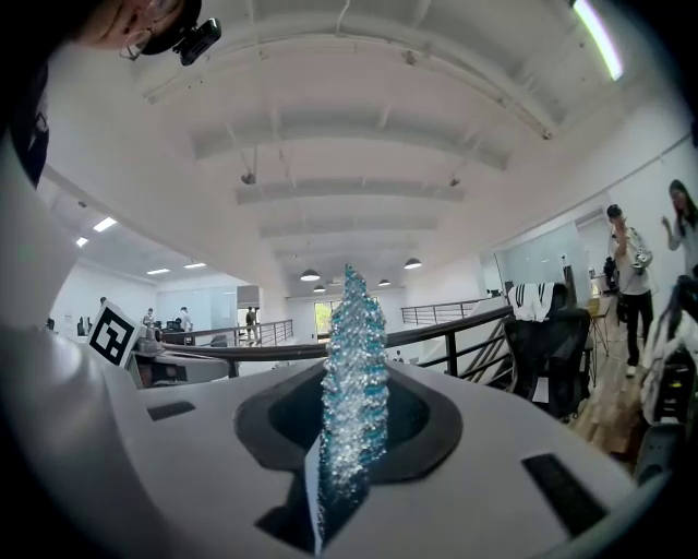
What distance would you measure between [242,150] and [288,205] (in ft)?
5.596

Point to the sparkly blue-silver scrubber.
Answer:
(351, 383)

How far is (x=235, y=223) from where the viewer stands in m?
3.449

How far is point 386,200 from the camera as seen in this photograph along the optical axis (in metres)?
3.794

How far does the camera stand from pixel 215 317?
4589 mm

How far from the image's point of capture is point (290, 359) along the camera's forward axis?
0.897 meters

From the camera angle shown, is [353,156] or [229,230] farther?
[229,230]

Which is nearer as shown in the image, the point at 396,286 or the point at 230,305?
the point at 230,305

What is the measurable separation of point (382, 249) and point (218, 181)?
17.234 ft

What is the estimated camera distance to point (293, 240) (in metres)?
4.869

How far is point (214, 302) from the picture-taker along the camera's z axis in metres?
4.717

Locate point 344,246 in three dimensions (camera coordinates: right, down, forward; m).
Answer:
(-0.248, -1.066, 5.528)

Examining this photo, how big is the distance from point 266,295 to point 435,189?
19.844 ft

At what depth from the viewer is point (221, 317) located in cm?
466.8

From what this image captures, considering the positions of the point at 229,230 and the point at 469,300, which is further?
the point at 469,300

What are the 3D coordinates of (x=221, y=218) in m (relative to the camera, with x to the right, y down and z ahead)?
(-2.888, -1.309, 3.006)

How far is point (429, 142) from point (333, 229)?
313.1 cm

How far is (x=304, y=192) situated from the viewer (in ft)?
10.547
